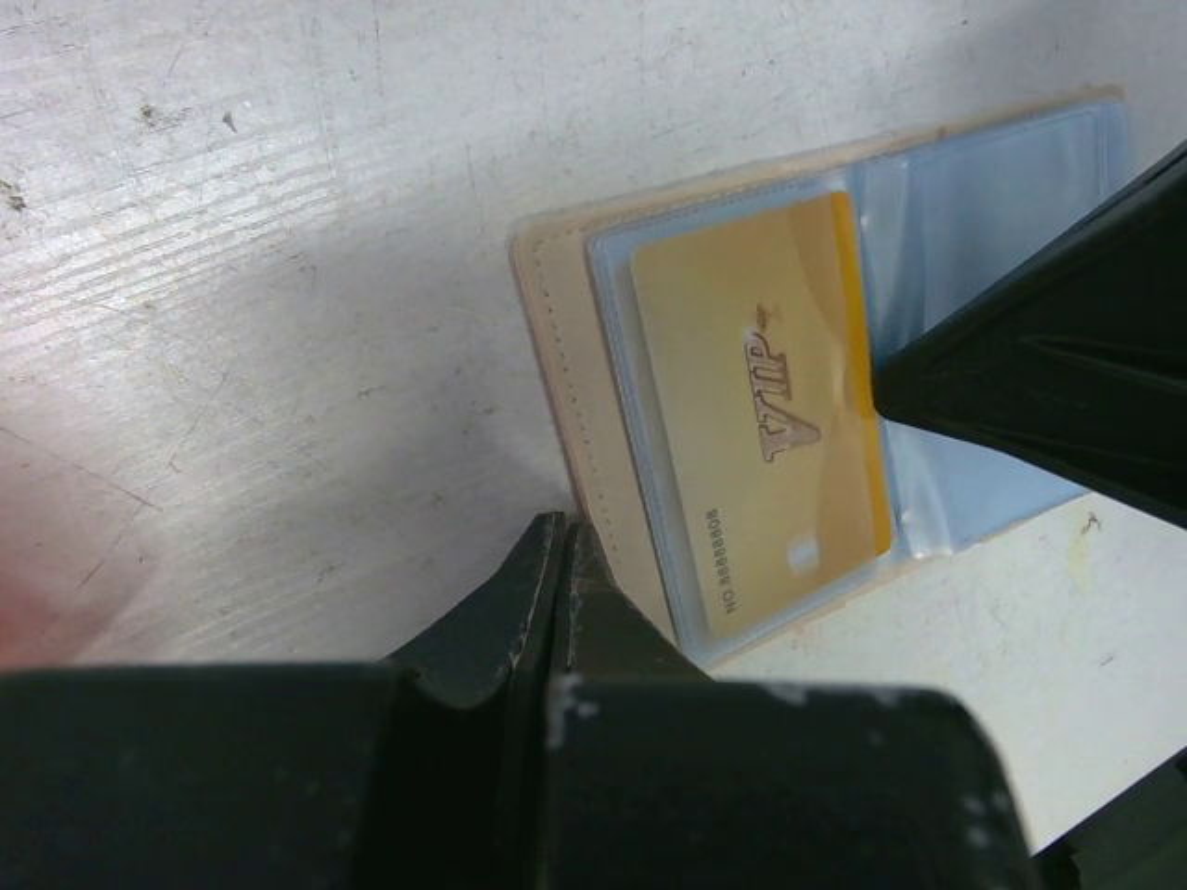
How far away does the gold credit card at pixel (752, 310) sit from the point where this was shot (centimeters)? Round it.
15 cm.
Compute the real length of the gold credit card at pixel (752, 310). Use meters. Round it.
0.09 m.
